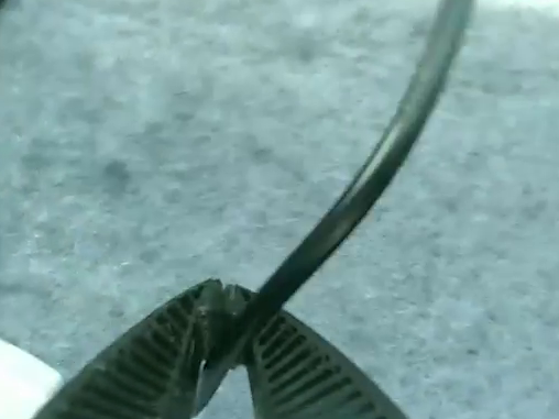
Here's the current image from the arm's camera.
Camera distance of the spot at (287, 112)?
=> 168 mm.
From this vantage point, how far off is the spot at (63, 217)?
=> 167 mm.
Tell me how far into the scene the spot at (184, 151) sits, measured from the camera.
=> 166 mm.
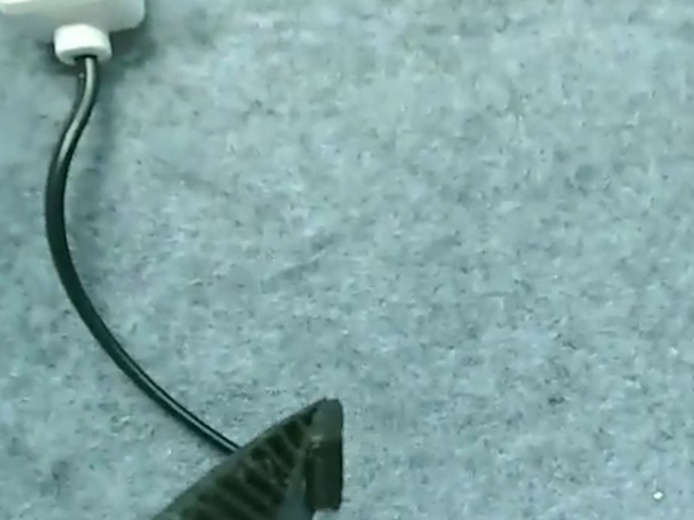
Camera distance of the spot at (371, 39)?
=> 169 mm.
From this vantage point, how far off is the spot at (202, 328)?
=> 162 mm.
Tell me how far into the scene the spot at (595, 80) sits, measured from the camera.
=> 167 mm.
